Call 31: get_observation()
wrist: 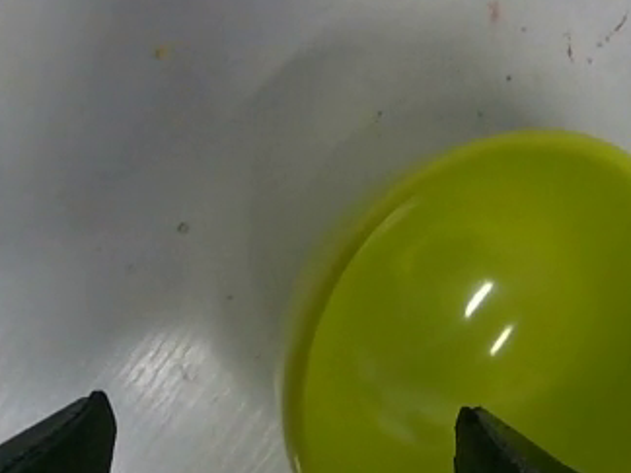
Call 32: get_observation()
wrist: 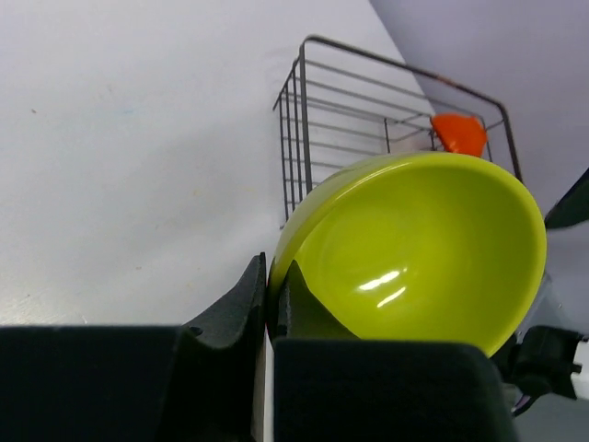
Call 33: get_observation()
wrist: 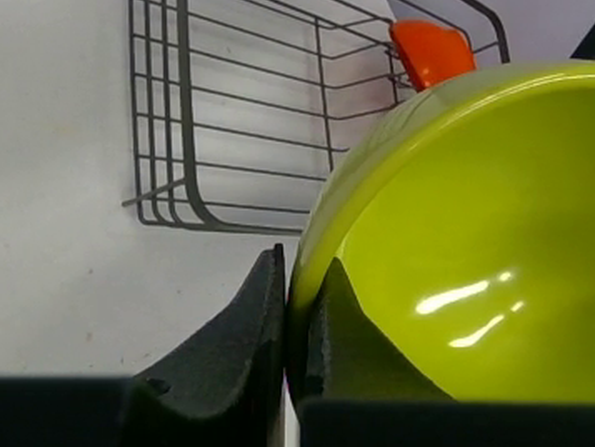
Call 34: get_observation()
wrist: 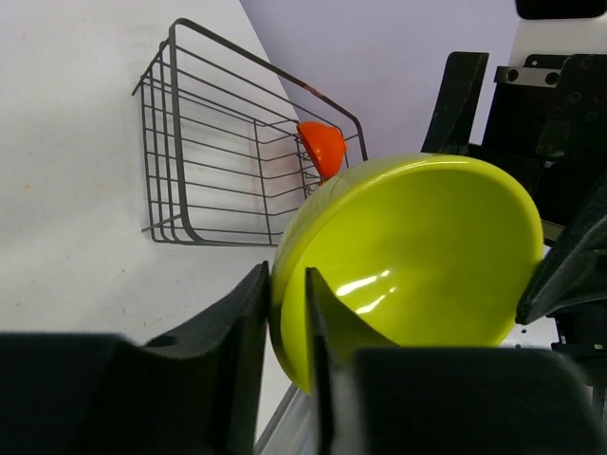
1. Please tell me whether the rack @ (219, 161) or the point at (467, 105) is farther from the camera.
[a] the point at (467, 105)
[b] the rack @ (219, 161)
b
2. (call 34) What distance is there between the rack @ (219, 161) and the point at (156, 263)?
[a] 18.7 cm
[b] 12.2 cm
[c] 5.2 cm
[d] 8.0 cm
a
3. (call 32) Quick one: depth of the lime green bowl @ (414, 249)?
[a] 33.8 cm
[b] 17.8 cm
b
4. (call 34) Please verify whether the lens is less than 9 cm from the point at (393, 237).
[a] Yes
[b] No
b
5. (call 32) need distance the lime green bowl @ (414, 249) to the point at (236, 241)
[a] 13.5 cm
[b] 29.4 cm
b
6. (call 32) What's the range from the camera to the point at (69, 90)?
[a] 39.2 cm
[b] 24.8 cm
a
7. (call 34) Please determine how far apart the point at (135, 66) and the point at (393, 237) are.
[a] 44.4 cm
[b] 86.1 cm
a
